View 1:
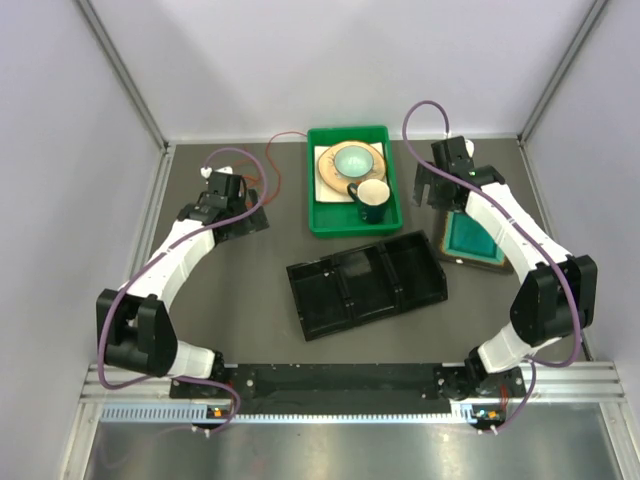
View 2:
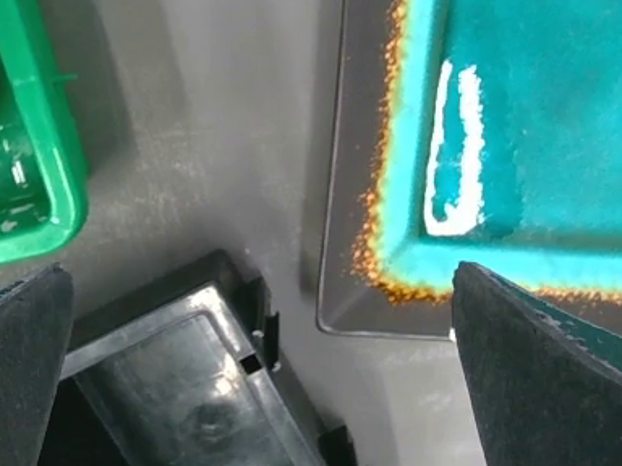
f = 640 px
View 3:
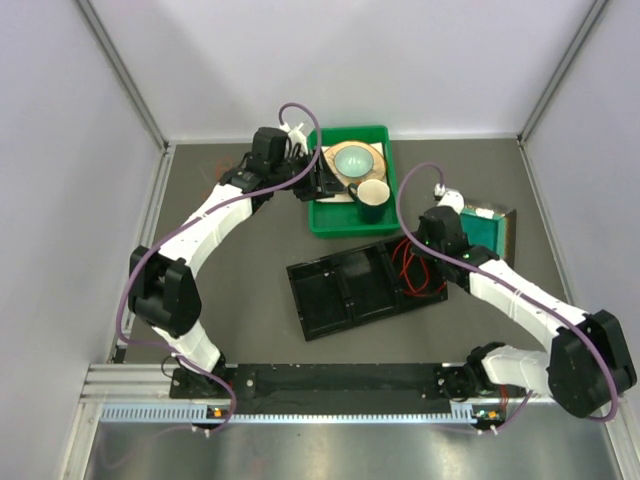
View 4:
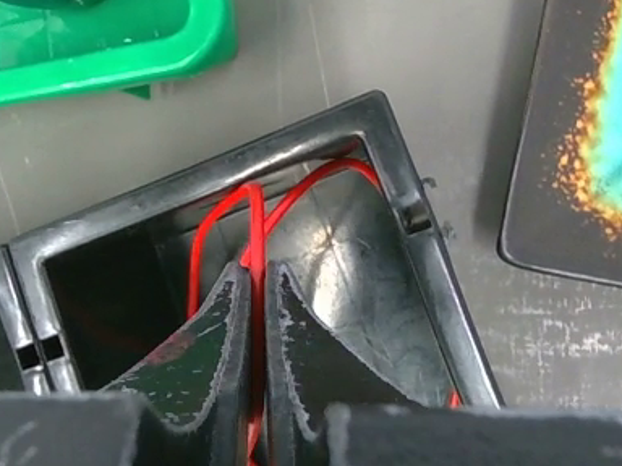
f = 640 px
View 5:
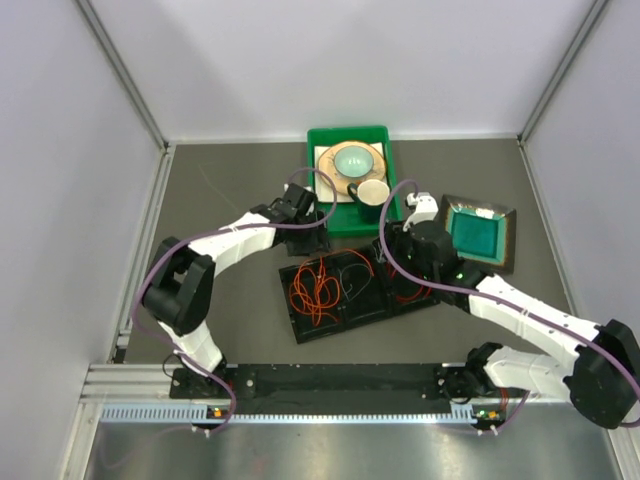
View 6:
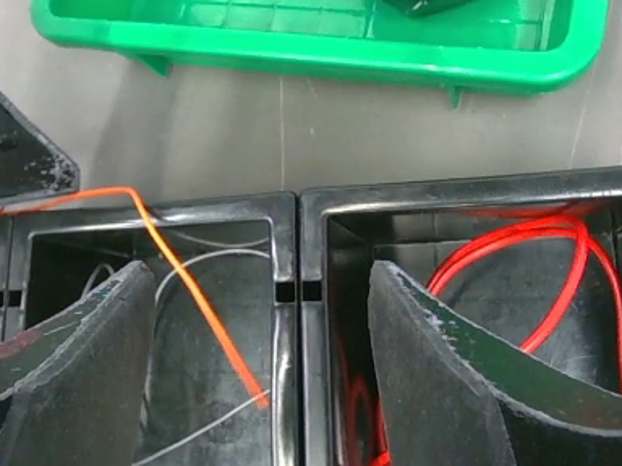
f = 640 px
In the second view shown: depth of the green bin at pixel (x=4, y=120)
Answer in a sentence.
Looking through the camera, the green bin at pixel (x=4, y=120) is about 11.0 in away.
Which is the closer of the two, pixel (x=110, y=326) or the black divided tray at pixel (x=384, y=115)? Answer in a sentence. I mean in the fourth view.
Of pixel (x=110, y=326) and the black divided tray at pixel (x=384, y=115), the camera is closer to the black divided tray at pixel (x=384, y=115).
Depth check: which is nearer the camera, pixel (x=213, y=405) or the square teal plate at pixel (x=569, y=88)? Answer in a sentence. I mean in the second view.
Looking at pixel (x=213, y=405) and the square teal plate at pixel (x=569, y=88), what sits nearer the lens is the square teal plate at pixel (x=569, y=88).
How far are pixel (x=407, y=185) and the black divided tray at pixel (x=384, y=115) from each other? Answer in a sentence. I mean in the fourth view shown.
Measured in 3D, the distance from pixel (x=407, y=185) to the black divided tray at pixel (x=384, y=115) is 0.7 in.
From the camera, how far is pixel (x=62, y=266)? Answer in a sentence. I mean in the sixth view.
The depth at pixel (x=62, y=266) is 10.4 in.
